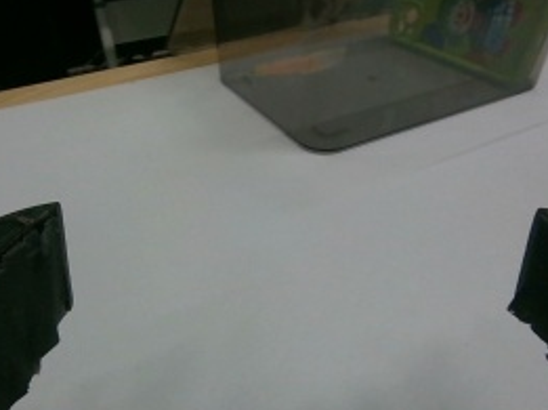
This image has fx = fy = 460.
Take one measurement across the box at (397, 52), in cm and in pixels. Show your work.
Actual span: about 25.4 cm
Edges: (219, 52), (546, 52)
Span in pixels = 546 - 219 = 327 px
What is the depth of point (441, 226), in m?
0.241
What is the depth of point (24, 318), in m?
0.070
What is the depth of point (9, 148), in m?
0.325
